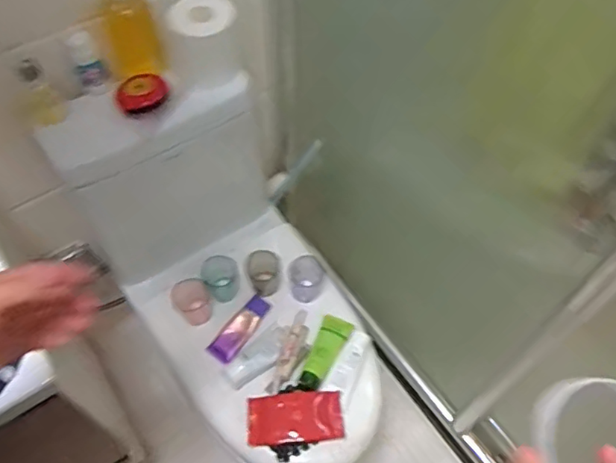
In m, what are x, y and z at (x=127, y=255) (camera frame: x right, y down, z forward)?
(-0.457, 0.059, 1.361)

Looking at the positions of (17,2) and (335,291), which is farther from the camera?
(335,291)

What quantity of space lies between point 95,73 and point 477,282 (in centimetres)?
120.8

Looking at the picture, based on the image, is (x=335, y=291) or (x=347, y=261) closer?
(x=335, y=291)

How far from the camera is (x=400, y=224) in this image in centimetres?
163.5

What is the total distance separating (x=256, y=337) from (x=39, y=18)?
60.6 cm

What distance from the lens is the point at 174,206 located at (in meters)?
1.339

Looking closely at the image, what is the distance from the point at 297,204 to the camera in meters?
1.597

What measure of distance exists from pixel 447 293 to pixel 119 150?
3.789 feet

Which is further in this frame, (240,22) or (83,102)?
(240,22)

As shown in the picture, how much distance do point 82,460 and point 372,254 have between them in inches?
41.68

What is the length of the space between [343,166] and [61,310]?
116.2 cm

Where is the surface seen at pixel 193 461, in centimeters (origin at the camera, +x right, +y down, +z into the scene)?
(-27.0, 54.3, 127.0)

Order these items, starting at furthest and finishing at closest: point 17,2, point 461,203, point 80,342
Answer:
1. point 461,203
2. point 80,342
3. point 17,2

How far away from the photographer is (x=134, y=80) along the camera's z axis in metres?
0.839

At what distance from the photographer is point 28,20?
78.2 cm

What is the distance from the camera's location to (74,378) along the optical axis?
122.7cm

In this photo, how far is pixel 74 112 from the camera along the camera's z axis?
2.788 feet

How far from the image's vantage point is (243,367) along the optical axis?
91.3cm

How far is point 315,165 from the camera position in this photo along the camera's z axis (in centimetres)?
151.2

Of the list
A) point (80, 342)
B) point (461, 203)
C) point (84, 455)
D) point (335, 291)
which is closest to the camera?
point (84, 455)

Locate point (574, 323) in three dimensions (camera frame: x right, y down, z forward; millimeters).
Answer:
(354, 122, 715)

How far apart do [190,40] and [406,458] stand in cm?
100.3
